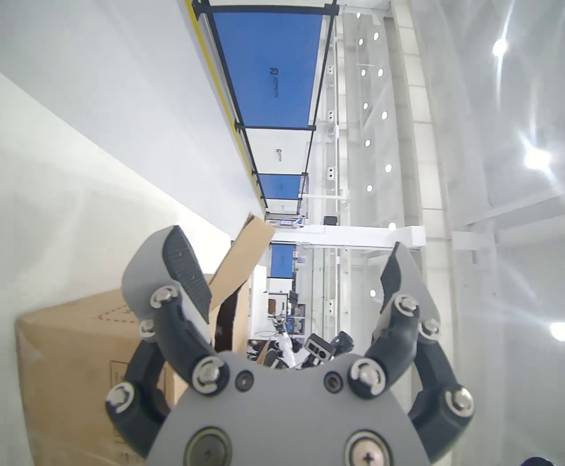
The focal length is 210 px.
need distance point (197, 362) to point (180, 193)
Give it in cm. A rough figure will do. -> I get 184 cm.
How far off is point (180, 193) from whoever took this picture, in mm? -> 1665 mm, roughly.
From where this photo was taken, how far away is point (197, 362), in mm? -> Approximately 67 mm.
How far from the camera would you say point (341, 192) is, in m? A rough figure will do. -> The camera is 6.75 m from point (341, 192).
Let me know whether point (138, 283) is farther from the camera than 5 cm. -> Yes
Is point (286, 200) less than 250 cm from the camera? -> No
